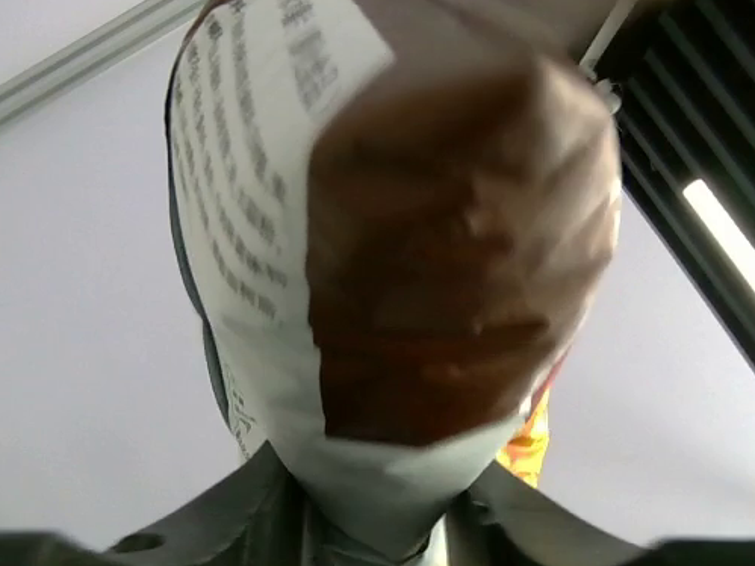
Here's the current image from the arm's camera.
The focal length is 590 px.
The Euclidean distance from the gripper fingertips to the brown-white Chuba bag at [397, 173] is 9.4 cm.
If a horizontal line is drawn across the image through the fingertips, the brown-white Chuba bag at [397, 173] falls above it.
